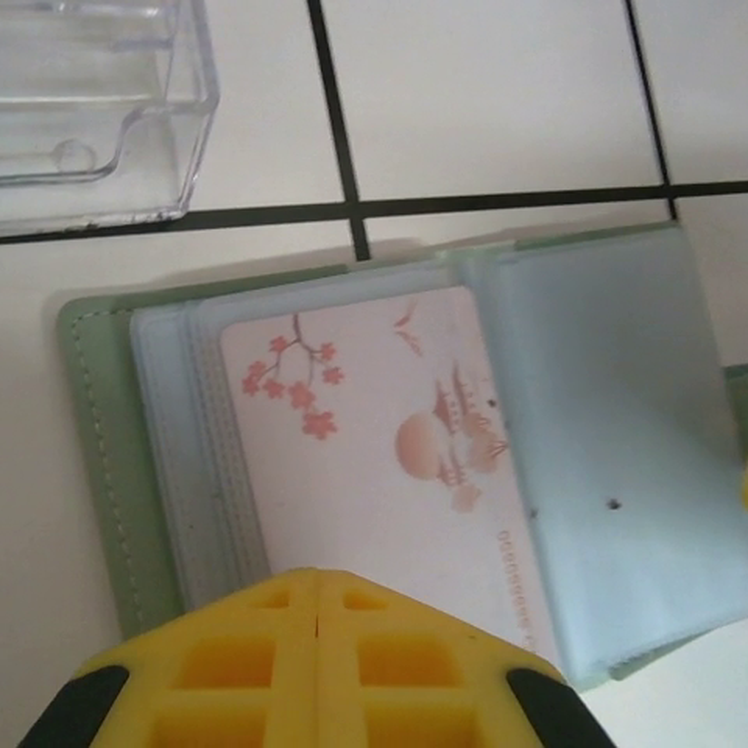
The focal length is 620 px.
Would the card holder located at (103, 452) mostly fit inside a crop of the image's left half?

Yes

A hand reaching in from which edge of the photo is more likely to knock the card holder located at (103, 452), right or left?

Left

